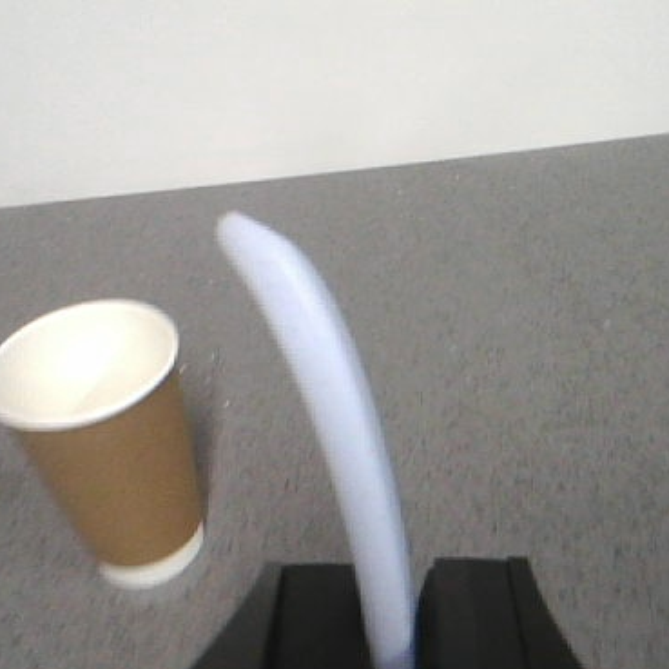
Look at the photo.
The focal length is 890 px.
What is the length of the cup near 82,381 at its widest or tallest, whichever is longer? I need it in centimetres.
14.2 centimetres.
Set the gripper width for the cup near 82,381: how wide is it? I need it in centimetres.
7.2 centimetres.
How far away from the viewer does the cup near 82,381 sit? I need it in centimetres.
44.8 centimetres.
